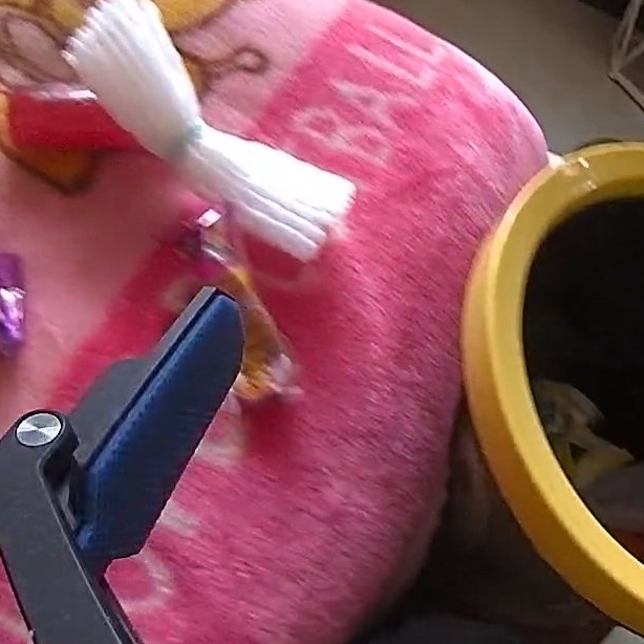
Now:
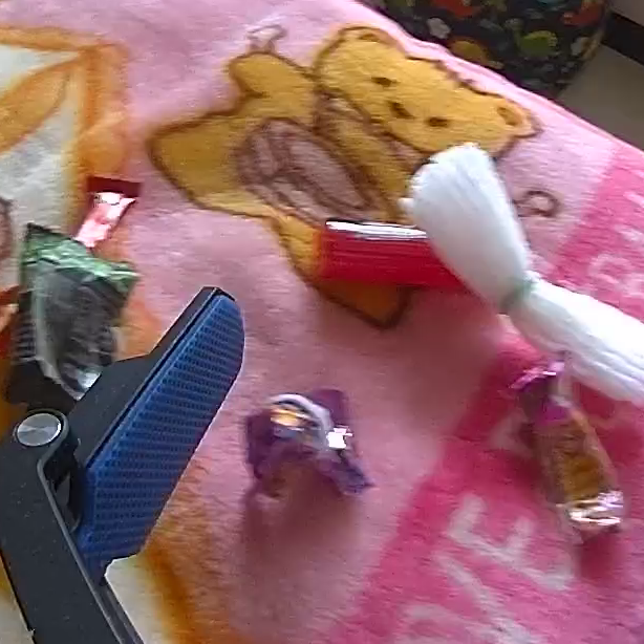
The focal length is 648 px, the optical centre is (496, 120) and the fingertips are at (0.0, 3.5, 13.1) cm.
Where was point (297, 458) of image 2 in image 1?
out of view
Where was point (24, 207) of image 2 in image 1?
out of view
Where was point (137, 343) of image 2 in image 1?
out of view
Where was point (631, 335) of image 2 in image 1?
[301, 182]
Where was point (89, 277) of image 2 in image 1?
out of view
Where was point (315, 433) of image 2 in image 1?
out of view
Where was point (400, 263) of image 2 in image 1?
[75, 124]
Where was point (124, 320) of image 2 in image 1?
out of view
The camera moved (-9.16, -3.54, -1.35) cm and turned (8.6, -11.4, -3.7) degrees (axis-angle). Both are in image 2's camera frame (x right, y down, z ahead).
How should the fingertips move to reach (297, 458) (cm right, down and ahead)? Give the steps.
In image 1: out of view, so can't triangulate
Depth ≈ 18.5 cm
Right of the camera ≈ -6.6 cm
Down from the camera ≈ 11.2 cm
From the fingertips = (right, down, depth) − fingertips = (-6.6, 11.2, 18.5) − (0.0, 3.5, 13.1) = (-6.6, 7.7, 5.4) cm
If I closed now, would that point be between the fingertips? no
